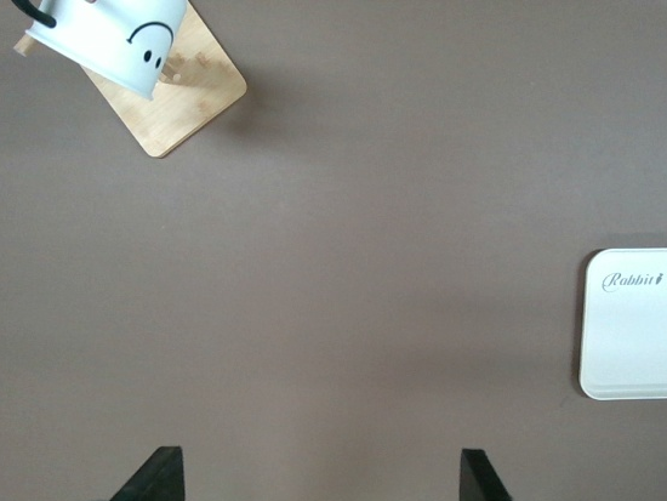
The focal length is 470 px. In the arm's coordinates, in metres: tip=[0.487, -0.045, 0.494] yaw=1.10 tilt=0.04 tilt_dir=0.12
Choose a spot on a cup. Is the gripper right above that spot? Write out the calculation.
Cup: at (120, 39)
Spot straight below the gripper: (337, 297)
Error right in the picture: about -0.146 m
Error up in the picture: about 0.227 m
Picture right, in the arm's axes = (cos(yaw), sin(yaw)) = (cos(1.10), sin(1.10)) = (0.454, 0.891)
Picture up, in the arm's axes = (-sin(yaw), cos(yaw)) = (-0.891, 0.454)
Move = error right * picture right + error up * picture up = -0.146 * (0.454, 0.891) + 0.227 * (-0.891, 0.454) = (-0.269, -0.027) m
Target = tip + move = (0.487, -0.045) + (-0.269, -0.027) = (0.218, -0.072) m
Distance to move = sqrt((-0.269)^2 + (-0.027)^2) = 0.270 m
Lined up (within 0.02 m)? 0.270 >= 0.02, so no
